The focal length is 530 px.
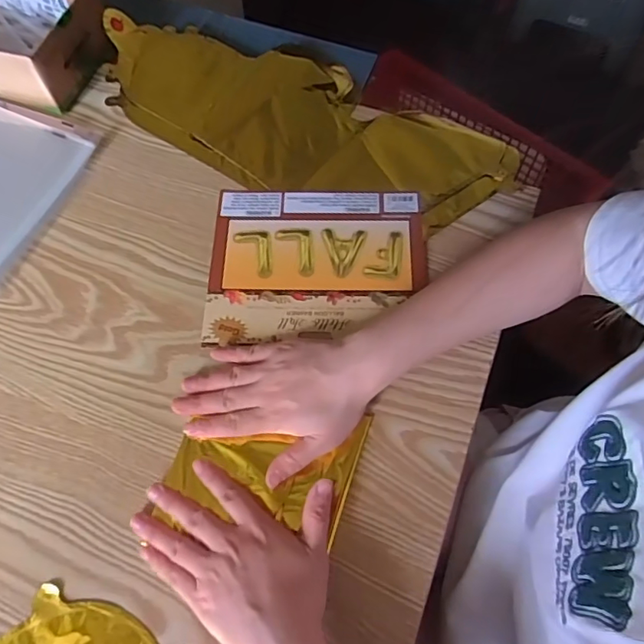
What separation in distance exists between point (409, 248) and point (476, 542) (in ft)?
0.87

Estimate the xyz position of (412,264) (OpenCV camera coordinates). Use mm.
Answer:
(83, -52, 490)

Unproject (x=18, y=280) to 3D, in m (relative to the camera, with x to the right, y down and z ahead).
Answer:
(-0.274, -0.037, 0.483)

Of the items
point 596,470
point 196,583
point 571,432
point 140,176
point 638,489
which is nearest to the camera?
point 638,489

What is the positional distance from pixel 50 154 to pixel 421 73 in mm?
771

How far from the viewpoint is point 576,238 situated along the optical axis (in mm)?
409

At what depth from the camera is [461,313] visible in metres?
0.41

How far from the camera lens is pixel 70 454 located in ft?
1.38

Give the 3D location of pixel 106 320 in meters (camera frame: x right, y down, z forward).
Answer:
(-0.189, -0.002, 0.468)

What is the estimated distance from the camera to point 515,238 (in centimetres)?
43.3

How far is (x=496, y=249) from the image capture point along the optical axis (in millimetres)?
432

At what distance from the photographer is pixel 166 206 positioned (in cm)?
51.7

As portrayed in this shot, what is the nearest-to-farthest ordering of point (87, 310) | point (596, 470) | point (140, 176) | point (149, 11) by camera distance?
point (596, 470)
point (87, 310)
point (140, 176)
point (149, 11)

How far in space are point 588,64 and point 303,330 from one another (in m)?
1.89

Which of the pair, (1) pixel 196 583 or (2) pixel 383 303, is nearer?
(1) pixel 196 583

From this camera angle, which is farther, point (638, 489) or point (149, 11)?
point (149, 11)

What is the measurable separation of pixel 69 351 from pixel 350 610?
0.30 m

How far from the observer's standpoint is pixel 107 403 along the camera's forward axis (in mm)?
435

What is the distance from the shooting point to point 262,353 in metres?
0.44

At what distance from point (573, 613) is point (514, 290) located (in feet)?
0.72

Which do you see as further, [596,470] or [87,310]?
[87,310]

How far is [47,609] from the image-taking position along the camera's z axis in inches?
14.69

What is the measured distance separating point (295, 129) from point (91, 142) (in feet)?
0.68
